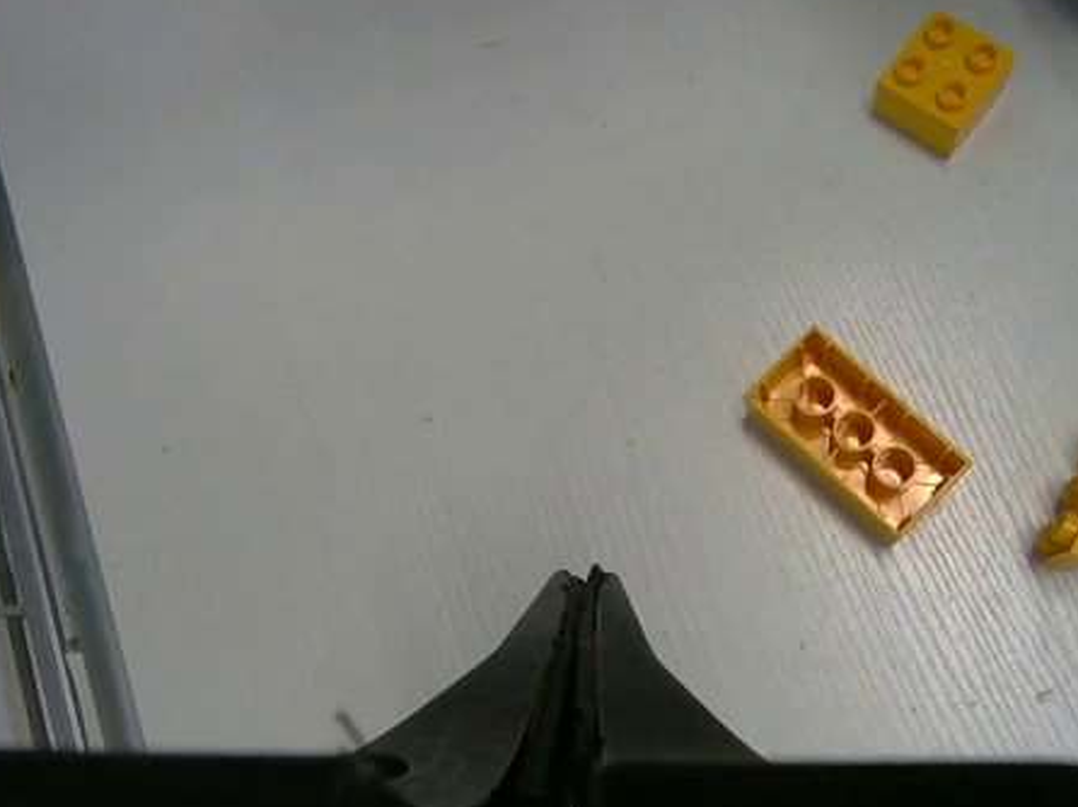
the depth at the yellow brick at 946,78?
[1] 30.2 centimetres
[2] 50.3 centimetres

[1] 30.2 centimetres

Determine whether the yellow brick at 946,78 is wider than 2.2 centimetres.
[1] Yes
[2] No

[1] Yes

